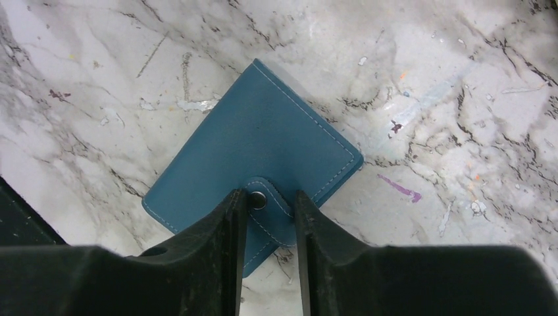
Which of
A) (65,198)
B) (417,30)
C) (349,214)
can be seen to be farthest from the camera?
(65,198)

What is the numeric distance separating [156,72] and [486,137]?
181 millimetres

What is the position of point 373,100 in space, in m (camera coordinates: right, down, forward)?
(0.048, -0.031, 0.149)

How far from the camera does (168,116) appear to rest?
166 millimetres

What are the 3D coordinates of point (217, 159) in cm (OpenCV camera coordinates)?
(-3.3, 0.0, 14.9)

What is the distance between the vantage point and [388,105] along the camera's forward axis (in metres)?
0.148

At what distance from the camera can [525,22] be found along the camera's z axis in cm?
13.2

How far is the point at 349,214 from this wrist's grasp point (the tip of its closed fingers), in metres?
0.048

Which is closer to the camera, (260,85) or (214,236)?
(214,236)

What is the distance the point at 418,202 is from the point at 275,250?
8.3 cm

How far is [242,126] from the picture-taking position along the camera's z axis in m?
0.145

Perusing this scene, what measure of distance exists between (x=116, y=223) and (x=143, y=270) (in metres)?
0.169

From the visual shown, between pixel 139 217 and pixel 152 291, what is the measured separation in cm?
15.4

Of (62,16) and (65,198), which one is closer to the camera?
(62,16)

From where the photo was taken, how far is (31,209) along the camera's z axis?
0.195 metres

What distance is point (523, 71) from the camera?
0.447ft

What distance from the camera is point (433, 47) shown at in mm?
140

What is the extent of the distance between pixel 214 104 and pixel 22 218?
16.4 centimetres

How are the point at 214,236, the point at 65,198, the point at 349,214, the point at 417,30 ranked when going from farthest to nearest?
the point at 65,198
the point at 349,214
the point at 417,30
the point at 214,236

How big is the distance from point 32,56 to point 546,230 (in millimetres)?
308

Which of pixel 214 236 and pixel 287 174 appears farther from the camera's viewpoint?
pixel 287 174

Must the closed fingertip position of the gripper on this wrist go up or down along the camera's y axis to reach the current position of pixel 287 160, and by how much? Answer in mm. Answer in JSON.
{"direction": "up", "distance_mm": 19}

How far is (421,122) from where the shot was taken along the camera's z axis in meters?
0.147

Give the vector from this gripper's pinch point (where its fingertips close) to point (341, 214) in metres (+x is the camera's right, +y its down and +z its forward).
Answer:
(0.040, 0.012, 0.013)

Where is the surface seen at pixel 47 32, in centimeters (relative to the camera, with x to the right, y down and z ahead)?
(-13.9, -7.5, 16.7)

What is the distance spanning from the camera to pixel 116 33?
0.530ft

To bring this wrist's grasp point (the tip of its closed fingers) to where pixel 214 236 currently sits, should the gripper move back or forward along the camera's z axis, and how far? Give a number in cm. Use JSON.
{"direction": "back", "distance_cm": 6.4}
